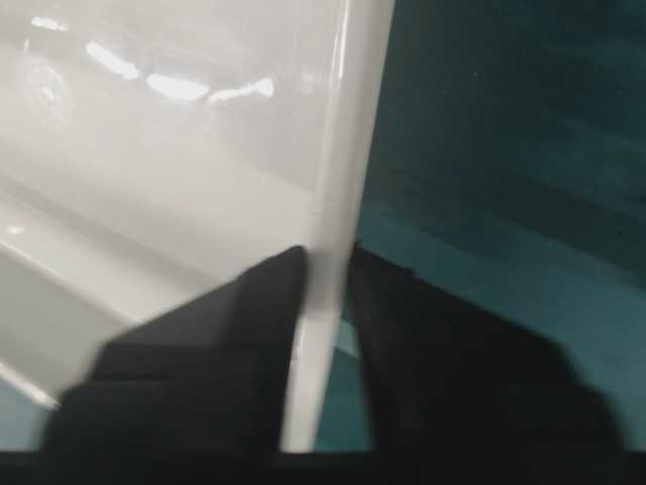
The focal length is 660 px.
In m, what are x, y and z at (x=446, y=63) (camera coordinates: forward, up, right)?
(0.154, 0.044, 0.030)

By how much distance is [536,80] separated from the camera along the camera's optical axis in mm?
146

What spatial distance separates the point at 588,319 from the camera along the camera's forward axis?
0.541 feet

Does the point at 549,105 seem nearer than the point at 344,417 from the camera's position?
Yes

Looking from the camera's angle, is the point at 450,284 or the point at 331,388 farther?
the point at 331,388

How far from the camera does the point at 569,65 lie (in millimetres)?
141

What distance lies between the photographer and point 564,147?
14.9 centimetres

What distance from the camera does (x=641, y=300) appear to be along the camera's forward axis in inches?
6.15

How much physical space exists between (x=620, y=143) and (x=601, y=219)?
0.73 inches

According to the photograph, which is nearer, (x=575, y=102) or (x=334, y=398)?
(x=575, y=102)

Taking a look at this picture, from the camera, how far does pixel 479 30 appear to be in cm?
14.7

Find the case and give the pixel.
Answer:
(152, 153)

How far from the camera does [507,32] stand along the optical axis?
145 mm

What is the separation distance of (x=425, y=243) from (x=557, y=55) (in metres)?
0.059

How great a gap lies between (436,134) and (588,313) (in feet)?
0.193

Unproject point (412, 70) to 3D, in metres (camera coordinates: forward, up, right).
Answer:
(0.159, 0.044, 0.023)

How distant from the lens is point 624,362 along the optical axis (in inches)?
6.51
